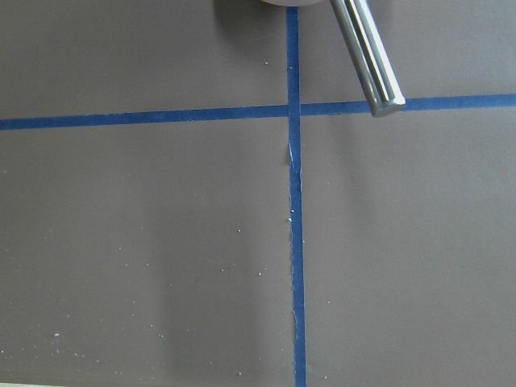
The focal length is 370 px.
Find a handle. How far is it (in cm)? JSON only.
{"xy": [368, 56], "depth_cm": 21.0}
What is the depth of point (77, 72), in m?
0.339
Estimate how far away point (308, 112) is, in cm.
32.1
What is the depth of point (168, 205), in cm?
33.8
